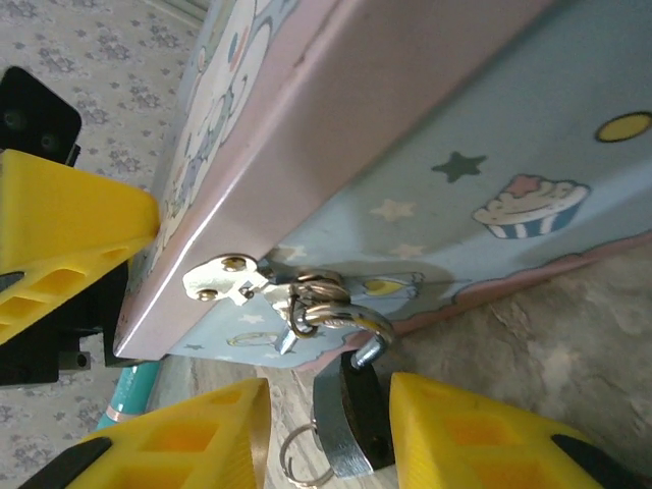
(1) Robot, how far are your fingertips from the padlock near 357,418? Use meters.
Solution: 0.016
